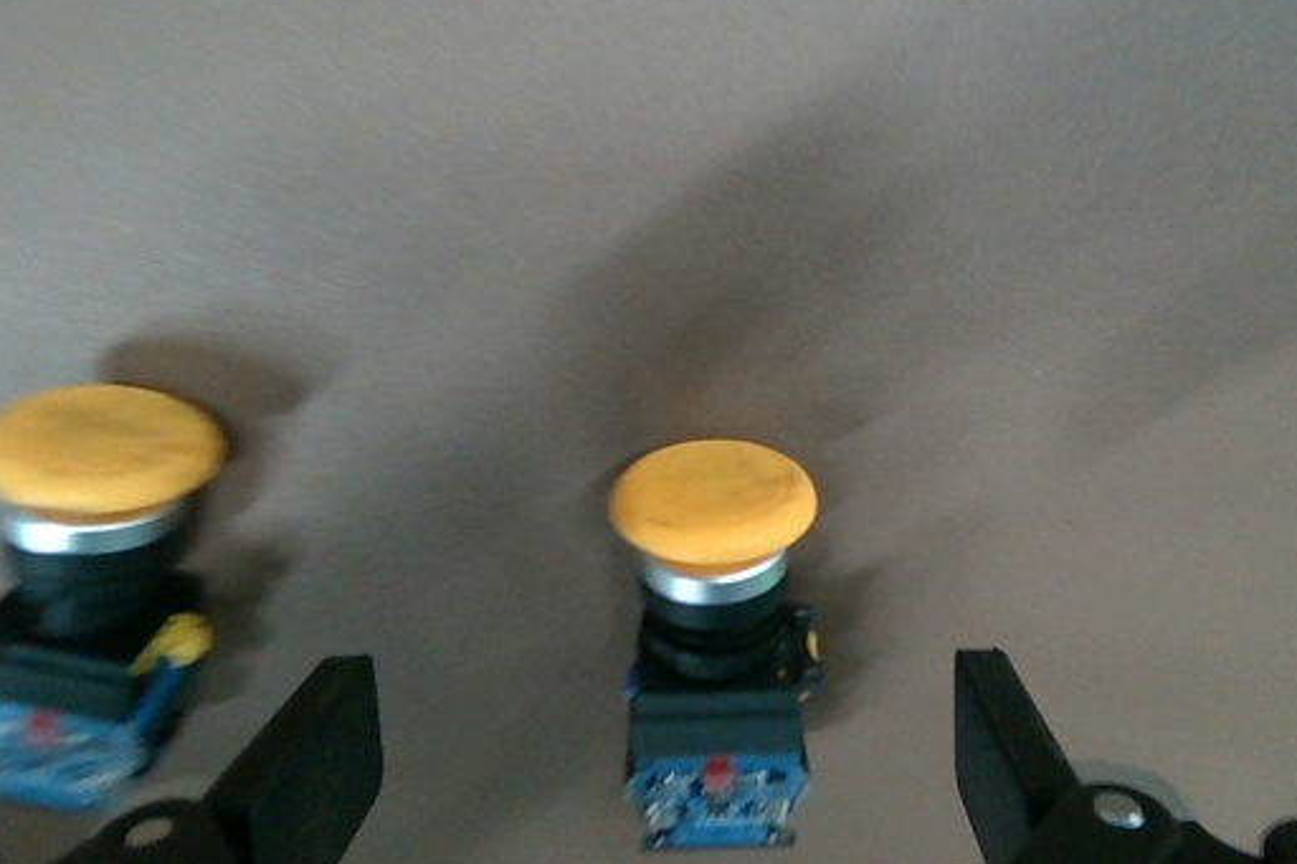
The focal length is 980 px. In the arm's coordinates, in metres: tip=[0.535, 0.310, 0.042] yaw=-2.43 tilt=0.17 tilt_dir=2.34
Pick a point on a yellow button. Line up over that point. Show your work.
Yellow button: at (708, 505)
Going straight down, the gripper lands at: (672, 602)
Offset right in the picture ≈ 0.007 m
Offset up in the picture ≈ 0.019 m
Picture right, in the arm's axes = (cos(yaw), sin(yaw)) = (cos(-2.43), sin(-2.43)) = (-0.757, -0.653)
Picture up, in the arm's axes = (-sin(yaw), cos(yaw)) = (0.653, -0.757)
Move = offset right · picture right + offset up · picture up = 0.007 · (-0.757, -0.653) + 0.019 · (0.653, -0.757) = (0.007, -0.019) m
Goal = tip + move = (0.535, 0.310) + (0.007, -0.019) = (0.542, 0.291) m
Length of the move = √(0.007² + (-0.019)²) = 0.02025 m
Lined up before the move (within 0.02 m)? 0.02025 ≥ 0.02, so no
